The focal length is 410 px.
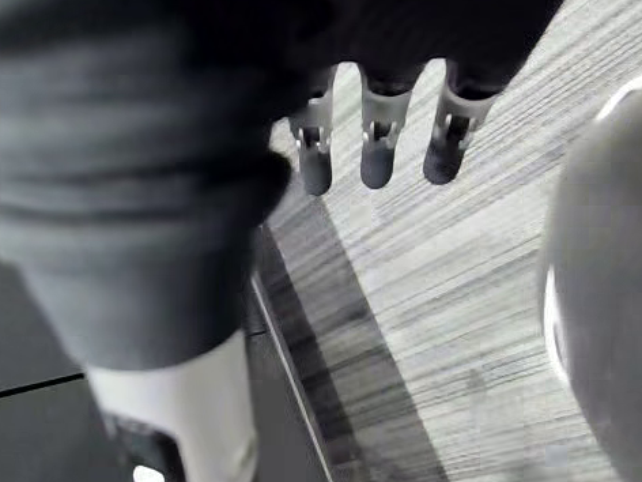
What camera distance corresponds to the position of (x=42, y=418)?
1.080 feet

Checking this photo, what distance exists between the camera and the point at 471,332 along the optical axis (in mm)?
576

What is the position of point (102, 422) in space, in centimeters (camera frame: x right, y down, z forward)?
(-18.5, 15.5, 35.6)

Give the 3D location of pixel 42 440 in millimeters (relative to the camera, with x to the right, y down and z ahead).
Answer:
(-213, 153, 322)

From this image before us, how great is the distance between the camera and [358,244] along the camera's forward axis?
678 millimetres

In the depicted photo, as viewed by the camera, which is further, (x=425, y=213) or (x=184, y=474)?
(x=425, y=213)

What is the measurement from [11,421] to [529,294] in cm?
55.1

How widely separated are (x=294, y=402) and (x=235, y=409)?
18.91 inches

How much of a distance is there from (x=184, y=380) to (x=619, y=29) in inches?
23.06

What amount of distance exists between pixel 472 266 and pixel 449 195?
10.6cm

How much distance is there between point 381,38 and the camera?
0.236ft

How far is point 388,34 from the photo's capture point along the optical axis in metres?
0.071

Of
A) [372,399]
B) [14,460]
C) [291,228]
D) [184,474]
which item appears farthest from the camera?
[291,228]

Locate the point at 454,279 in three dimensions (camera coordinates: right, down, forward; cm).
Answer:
(19.5, 5.6, 58.4)

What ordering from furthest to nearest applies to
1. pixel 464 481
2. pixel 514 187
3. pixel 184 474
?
pixel 464 481, pixel 514 187, pixel 184 474

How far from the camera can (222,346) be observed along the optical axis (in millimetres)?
66

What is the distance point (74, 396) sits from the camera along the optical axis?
351 mm

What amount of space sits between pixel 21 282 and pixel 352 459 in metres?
0.585

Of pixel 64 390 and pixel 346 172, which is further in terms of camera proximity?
pixel 346 172

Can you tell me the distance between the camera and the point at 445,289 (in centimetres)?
59.3

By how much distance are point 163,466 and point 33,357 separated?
1.153 feet

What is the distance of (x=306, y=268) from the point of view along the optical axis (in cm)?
74.9

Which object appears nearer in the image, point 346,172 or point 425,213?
point 425,213
